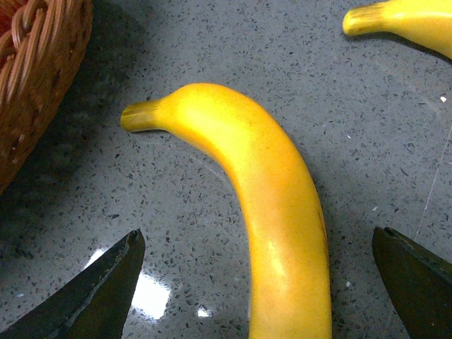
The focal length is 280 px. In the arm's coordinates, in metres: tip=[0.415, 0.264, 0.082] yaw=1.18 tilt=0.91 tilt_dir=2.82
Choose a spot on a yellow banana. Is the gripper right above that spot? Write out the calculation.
Yellow banana: pixel (272, 205)
Going straight down, the gripper lands at: (249, 243)
Gap right in the image ≈ 0.010 m
Gap up in the image ≈ 0.015 m
Image right, in the arm's axes = (cos(yaw), sin(yaw)) = (cos(1.18), sin(1.18)) = (0.381, 0.925)
Image up, in the arm's axes = (-sin(yaw), cos(yaw)) = (-0.925, 0.381)
Move = gap right * image right + gap up * image up = 0.010 * (0.381, 0.925) + 0.015 * (-0.925, 0.381) = (-0.010, 0.015) m
New position = tip + move = (0.415, 0.264) + (-0.010, 0.015) = (0.405, 0.279) m
Length of the move = sqrt((-0.010)^2 + 0.015^2) = 0.018 m
Lined up (within 0.02 m)? 0.018 < 0.02, so yes
